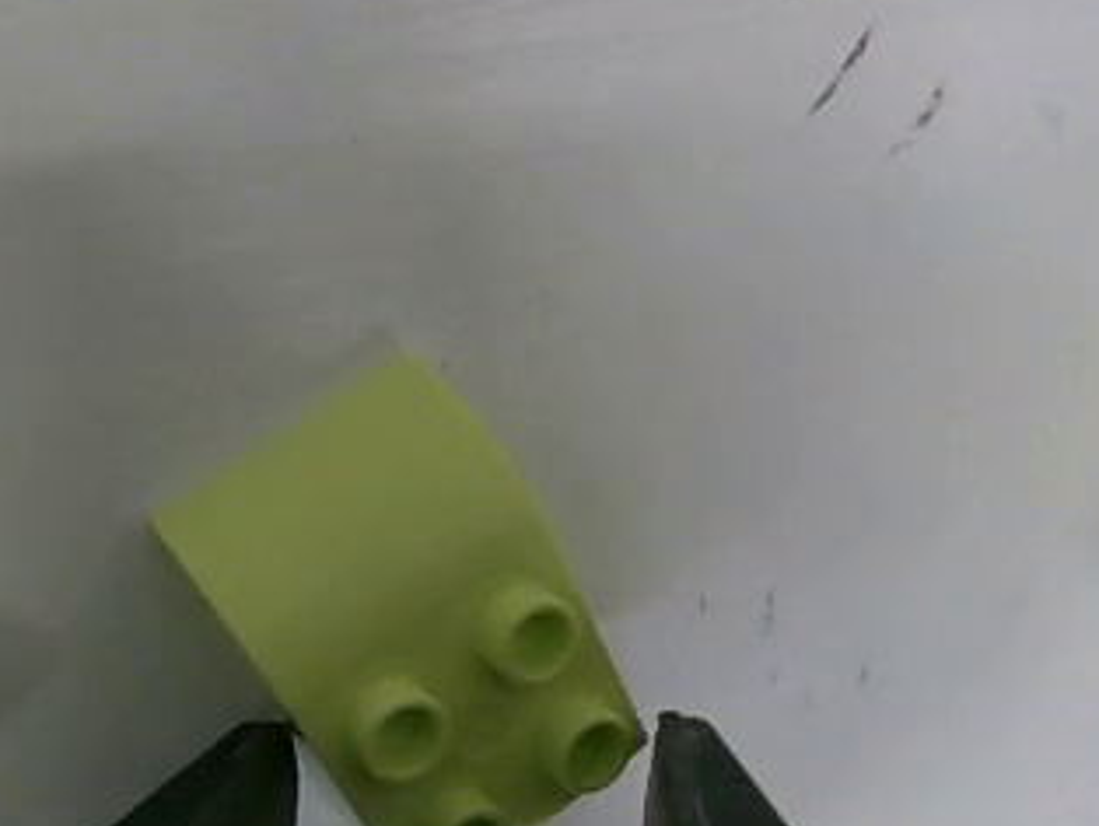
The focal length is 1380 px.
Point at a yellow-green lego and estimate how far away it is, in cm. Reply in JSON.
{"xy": [379, 558], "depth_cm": 13.2}
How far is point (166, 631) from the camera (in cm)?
14.0
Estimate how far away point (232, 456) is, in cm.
13.7
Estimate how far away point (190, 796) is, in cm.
12.3
